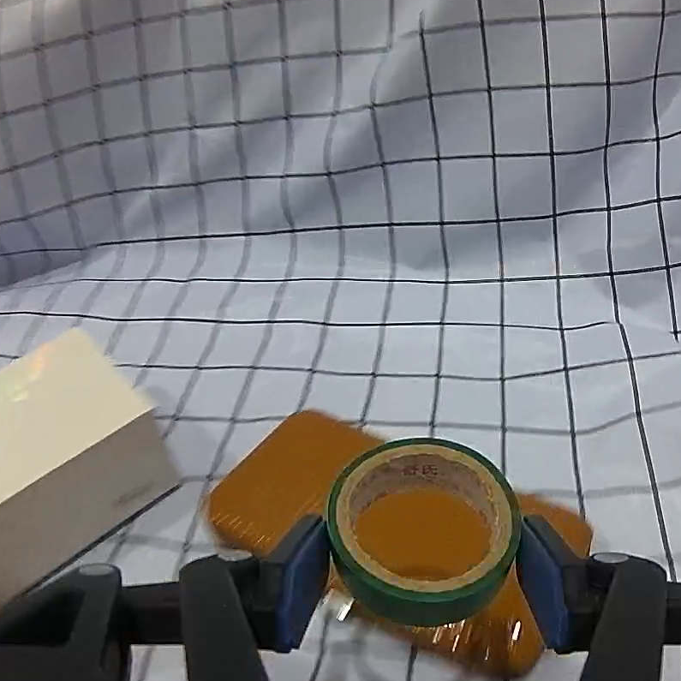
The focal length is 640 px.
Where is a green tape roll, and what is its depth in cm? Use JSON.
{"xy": [404, 464], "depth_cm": 14.6}
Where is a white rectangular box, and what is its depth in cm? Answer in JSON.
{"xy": [0, 483], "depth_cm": 21.6}
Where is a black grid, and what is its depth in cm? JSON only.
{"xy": [676, 178], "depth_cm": 34.0}
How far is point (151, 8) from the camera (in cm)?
33.6
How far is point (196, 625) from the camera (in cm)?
7.2
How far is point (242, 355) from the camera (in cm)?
35.7
